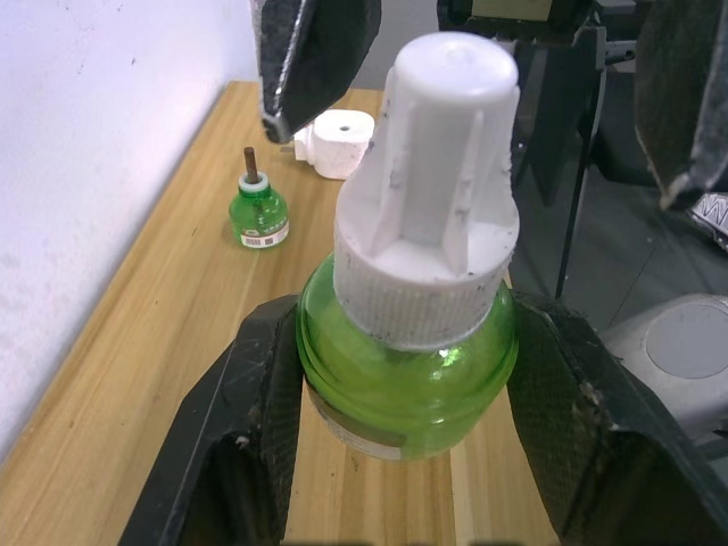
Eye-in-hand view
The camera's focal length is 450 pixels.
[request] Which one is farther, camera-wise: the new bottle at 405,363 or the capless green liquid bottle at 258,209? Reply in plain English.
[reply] That's the capless green liquid bottle.
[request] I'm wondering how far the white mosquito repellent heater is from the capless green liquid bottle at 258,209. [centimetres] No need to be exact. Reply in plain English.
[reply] About 10 cm.
